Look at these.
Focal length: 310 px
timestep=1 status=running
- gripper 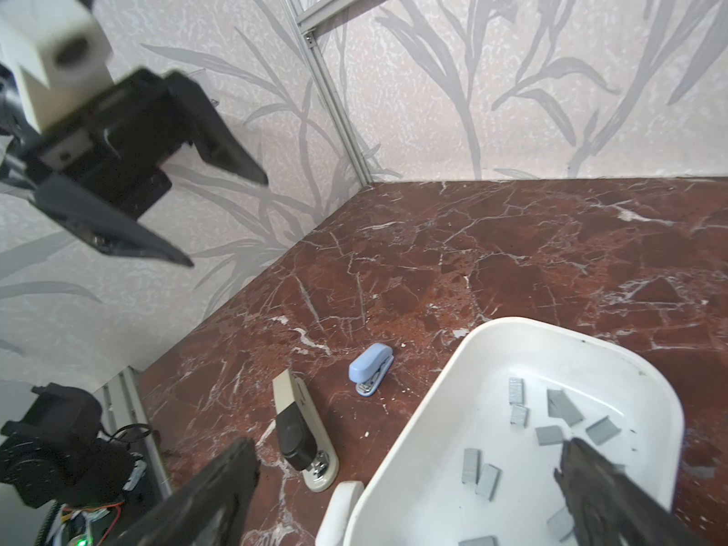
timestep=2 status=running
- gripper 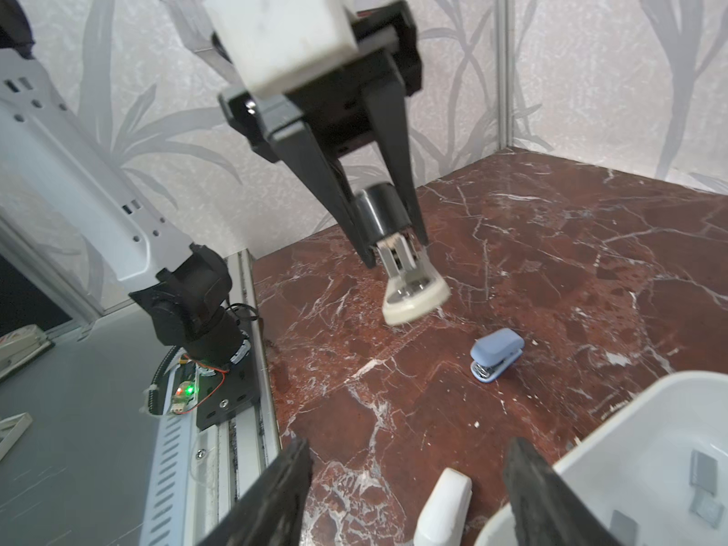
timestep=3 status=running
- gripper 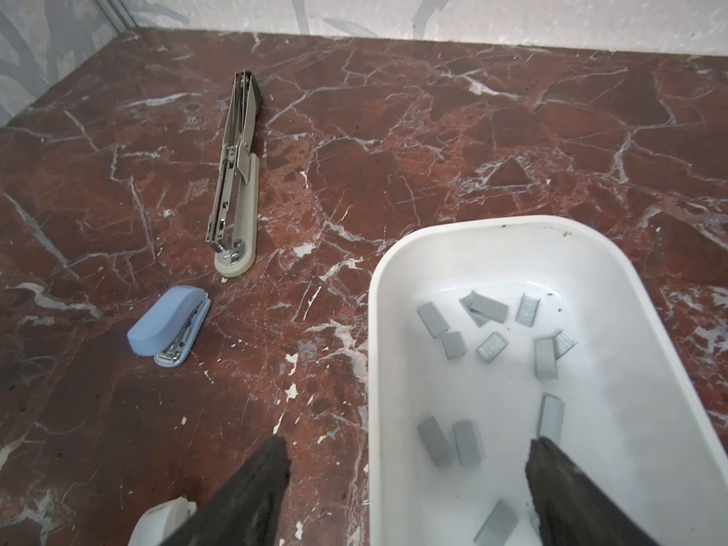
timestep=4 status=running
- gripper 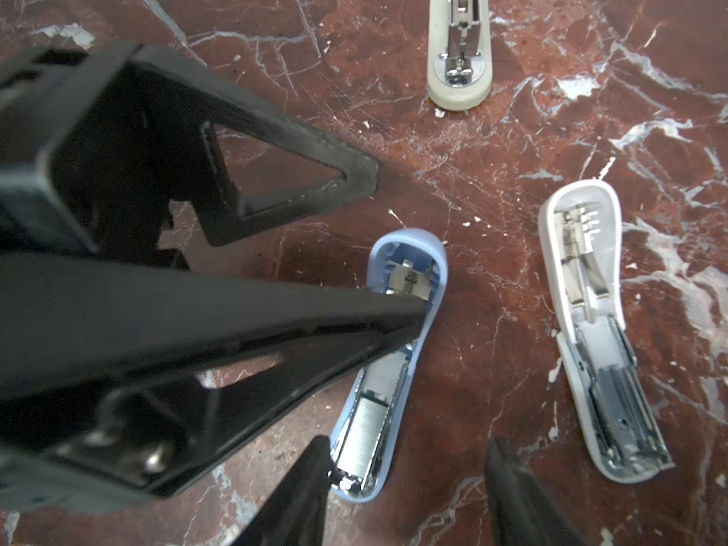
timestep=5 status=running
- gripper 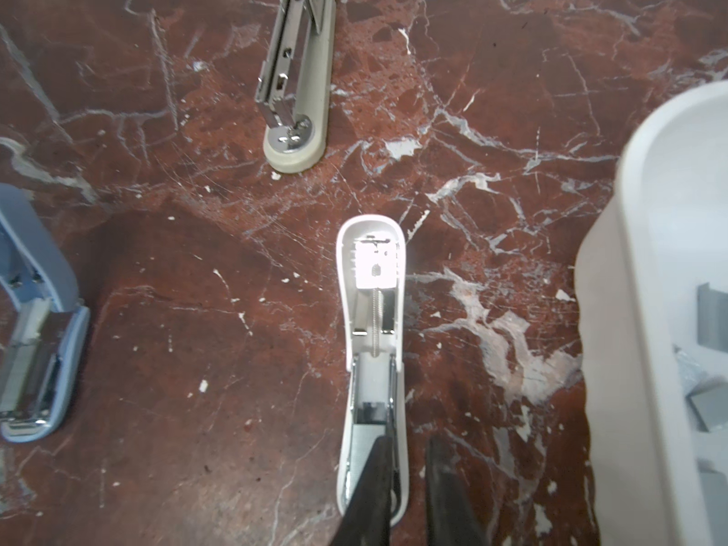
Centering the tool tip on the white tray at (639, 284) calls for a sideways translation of 2.4 inches right.
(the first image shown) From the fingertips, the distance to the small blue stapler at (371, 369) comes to 11.1 inches.
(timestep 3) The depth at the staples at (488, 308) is 9.6 inches.
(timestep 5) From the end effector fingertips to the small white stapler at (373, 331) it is 1.8 inches.
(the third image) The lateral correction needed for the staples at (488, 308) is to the right.
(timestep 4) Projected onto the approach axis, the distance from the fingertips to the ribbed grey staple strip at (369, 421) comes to 1.1 inches.
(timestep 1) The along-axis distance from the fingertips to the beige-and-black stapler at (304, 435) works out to 5.6 inches.
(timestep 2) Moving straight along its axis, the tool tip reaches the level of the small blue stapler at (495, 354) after 7.1 inches.
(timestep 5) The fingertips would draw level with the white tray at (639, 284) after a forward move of 0.3 inches.
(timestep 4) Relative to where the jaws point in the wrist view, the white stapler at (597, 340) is 0.3 inches up.
